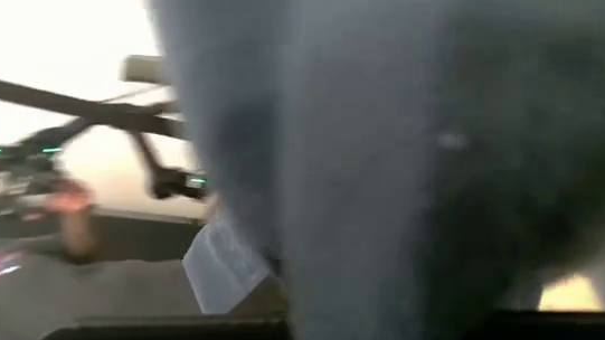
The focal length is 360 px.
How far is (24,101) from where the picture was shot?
762 mm

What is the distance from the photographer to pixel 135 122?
2.637 feet

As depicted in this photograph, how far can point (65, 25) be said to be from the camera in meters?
1.71

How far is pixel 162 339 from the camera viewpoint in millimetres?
34

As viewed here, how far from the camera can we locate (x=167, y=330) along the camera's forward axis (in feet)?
0.11

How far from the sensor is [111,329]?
3.4 cm

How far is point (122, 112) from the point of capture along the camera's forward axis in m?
0.79

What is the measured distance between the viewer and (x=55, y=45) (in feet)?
5.55

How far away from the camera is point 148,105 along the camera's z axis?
0.81m
